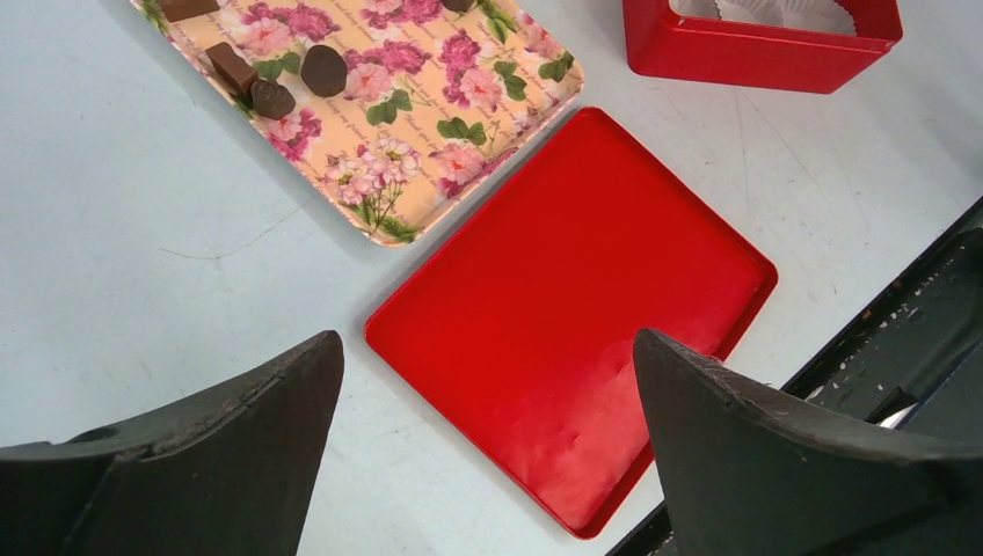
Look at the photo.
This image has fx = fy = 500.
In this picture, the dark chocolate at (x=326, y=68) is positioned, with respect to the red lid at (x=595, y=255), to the left.
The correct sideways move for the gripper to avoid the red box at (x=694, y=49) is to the left.
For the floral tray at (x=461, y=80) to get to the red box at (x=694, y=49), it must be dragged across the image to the right.
